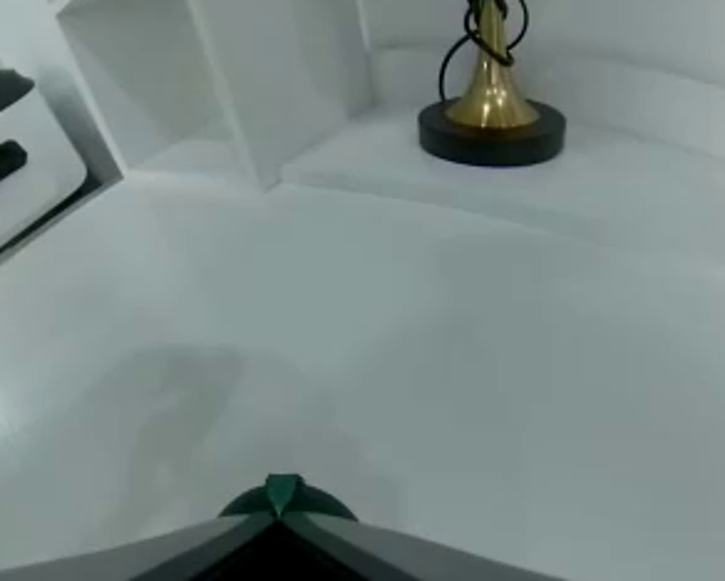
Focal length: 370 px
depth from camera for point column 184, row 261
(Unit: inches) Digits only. 11.0
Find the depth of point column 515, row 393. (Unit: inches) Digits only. 6.6
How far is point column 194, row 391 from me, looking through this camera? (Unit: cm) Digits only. 18.3
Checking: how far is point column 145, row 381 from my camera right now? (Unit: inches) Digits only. 7.5
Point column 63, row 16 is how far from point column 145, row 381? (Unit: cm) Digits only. 46.7
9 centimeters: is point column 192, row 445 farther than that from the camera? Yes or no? Yes.
